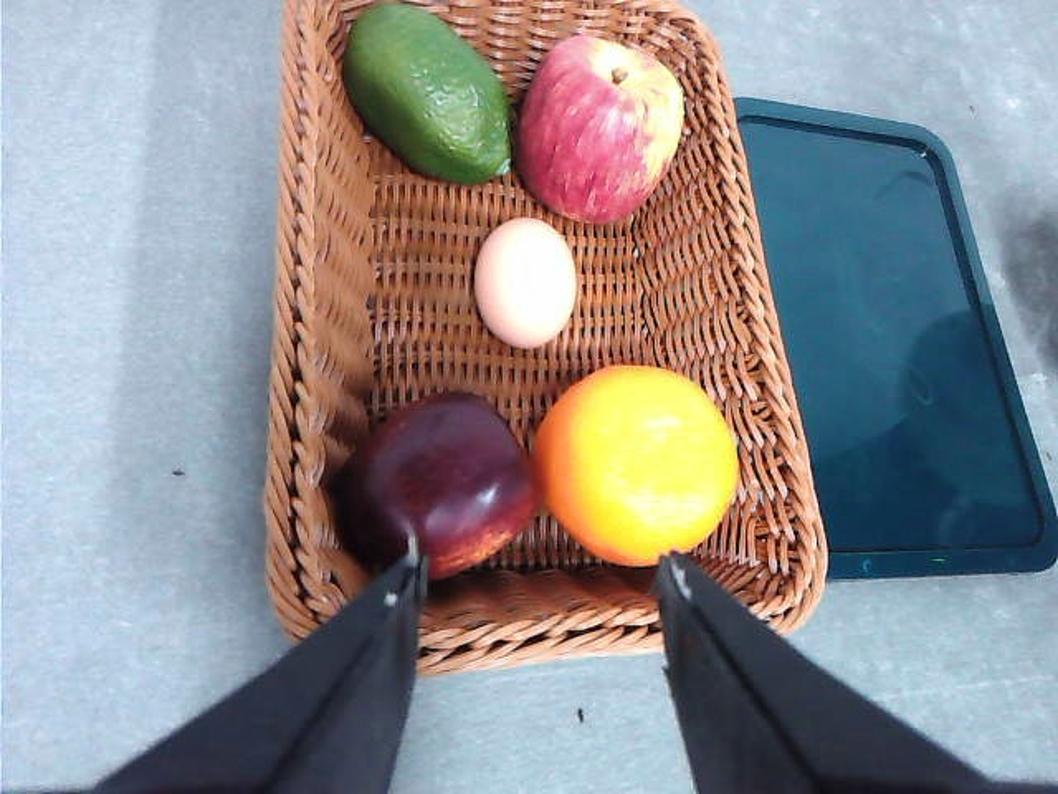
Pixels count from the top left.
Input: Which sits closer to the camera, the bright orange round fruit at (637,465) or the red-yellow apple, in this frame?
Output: the bright orange round fruit
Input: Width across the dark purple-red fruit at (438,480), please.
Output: 67 mm
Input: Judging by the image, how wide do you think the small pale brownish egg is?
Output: 42 mm
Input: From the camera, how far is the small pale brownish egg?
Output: 304 mm
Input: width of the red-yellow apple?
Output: 68 mm
